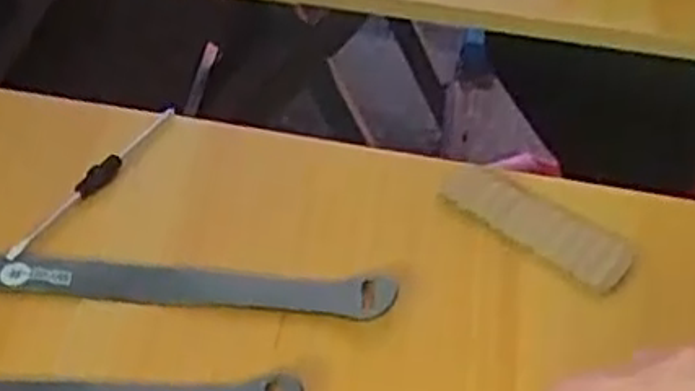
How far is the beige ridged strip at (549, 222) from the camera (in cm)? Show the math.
Edge pixels: (451, 172), (625, 276)
Real size parallel to the image plane ≈ 8.9 cm
Size in pixels = sqrt((625 - 451)^2 + (276 - 172)^2) = 203 px
Focal length ≈ 960 px
Depth = focal length * real size / size in pixels = 960 * 8.9 / 203 = 42.1 cm
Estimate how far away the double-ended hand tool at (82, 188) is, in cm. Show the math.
Edge pixels: (7, 251), (174, 113)
Real size parallel to the image plane ≈ 9.9 cm
Size in pixels = sqrt((174 - 7)^2 + (251 - 113)^2) = 217 px
Depth = focal length * real size / size in pixels = 960 * 9.9 / 217 = 43.8 cm
